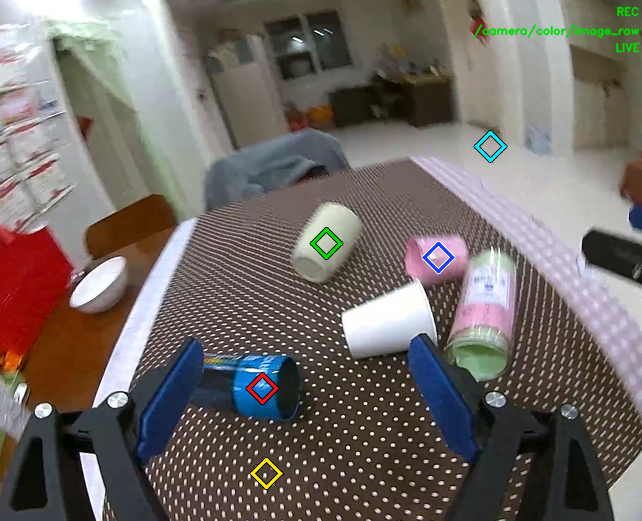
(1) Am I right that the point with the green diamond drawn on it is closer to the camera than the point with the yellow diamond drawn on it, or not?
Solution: No.
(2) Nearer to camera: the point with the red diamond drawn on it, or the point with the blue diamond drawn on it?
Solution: That's the point with the red diamond drawn on it.
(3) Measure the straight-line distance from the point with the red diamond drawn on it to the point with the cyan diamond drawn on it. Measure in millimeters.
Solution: I get 3302mm.
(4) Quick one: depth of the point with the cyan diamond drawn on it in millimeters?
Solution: The depth is 2591mm.
